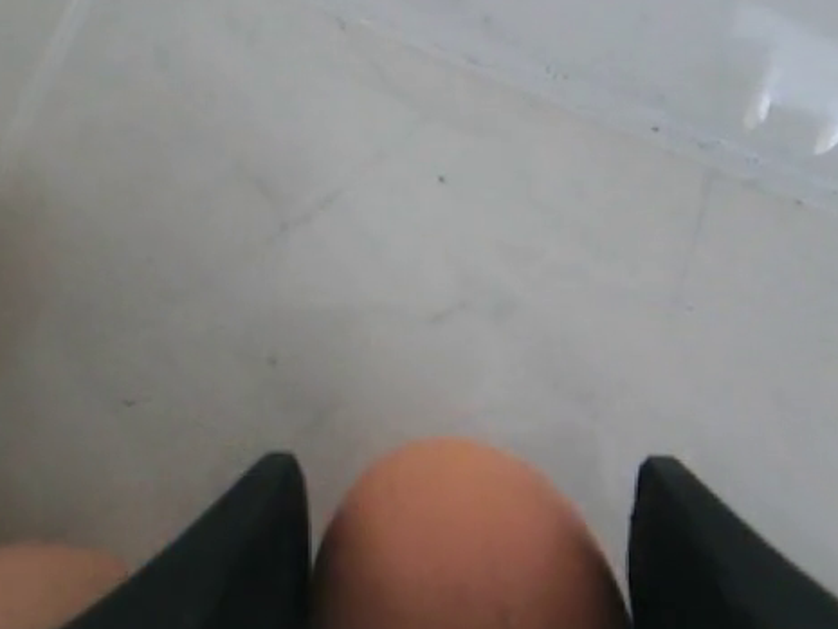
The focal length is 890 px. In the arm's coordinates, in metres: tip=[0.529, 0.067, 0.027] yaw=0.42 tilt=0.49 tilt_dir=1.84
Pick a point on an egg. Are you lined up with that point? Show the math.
Egg: at (469, 601)
Where the gripper would land: (467, 520)
Error right in the picture ≈ -0.001 m
Error up in the picture ≈ -0.007 m
Picture right, in the arm's axes = (cos(yaw), sin(yaw)) = (cos(0.42), sin(0.42)) = (0.913, 0.408)
Picture up, in the arm's axes = (-sin(yaw), cos(yaw)) = (-0.408, 0.913)
Move = error right × picture right + error up × picture up = -0.001 × (0.913, 0.408) + (-0.007) × (-0.408, 0.913) = (0.002, -0.007) m
New position = tip + move = (0.529, 0.067) + (0.002, -0.007) = (0.531, 0.060) m
Distance to move = √(0.002² + (-0.007)²) = 0.007 m
Lined up (within 0.02 m)? 0.007 < 0.02, so yes
